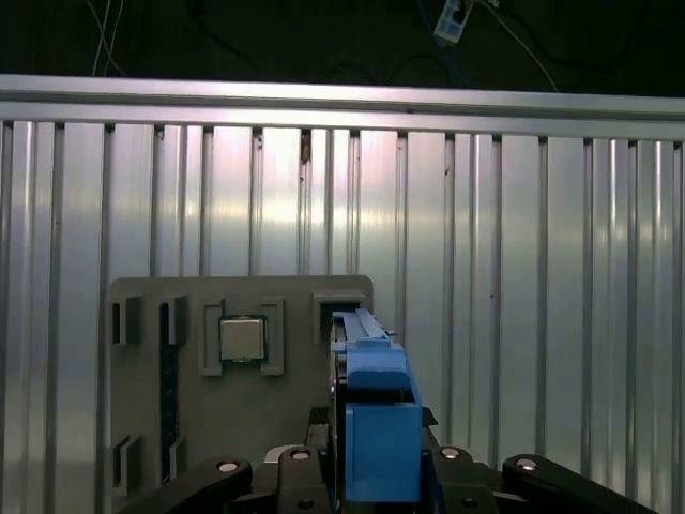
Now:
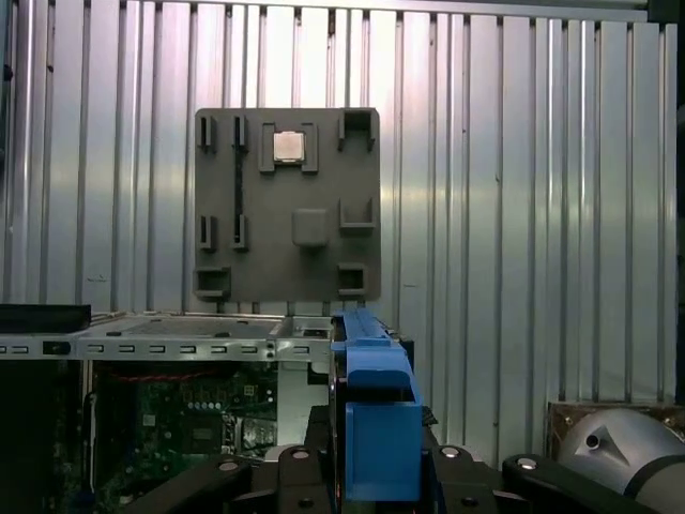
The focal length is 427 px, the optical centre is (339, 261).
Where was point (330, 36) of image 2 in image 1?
[303, 163]
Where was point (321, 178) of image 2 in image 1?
[290, 377]
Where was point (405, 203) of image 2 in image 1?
hidden
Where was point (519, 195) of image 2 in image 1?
[569, 388]
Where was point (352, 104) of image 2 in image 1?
[335, 264]
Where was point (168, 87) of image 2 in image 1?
[72, 243]
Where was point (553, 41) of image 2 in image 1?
[617, 168]
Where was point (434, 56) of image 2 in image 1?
[450, 191]
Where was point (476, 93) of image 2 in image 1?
[511, 245]
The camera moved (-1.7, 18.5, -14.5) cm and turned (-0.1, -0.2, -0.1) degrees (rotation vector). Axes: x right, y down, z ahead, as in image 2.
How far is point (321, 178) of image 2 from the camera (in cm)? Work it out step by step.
Same point in image 1: (290, 377)
Lens distortion: small
Corrected for the turn = (290, 377) rotated by (0.1, 0.2, 0.1) degrees = (291, 376)
Parallax in y = 376 - 178 = 198 px
Pixels from centre = 376 - 261 = 115 px
Depth = (focal length * move down - pixels from centre * move ahead) / parallax = (427 * 18.5 - 115 * (-14.5)) / 198 = (7899.5 - (-1667.5)) / 198 = 9567 / 198 = 48.3 cm
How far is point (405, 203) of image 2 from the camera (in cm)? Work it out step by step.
Same point in image 1: hidden, so can't triangulate
Depth by eye ≈ 49.2 cm
